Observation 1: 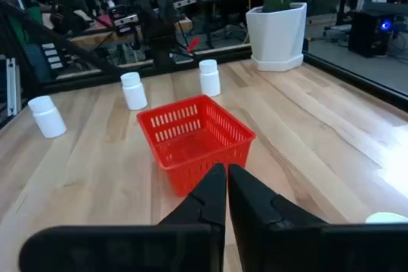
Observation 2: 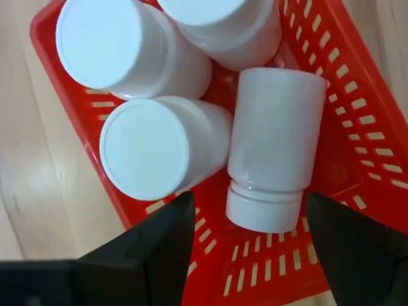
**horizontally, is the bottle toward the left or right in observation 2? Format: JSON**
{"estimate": "right"}

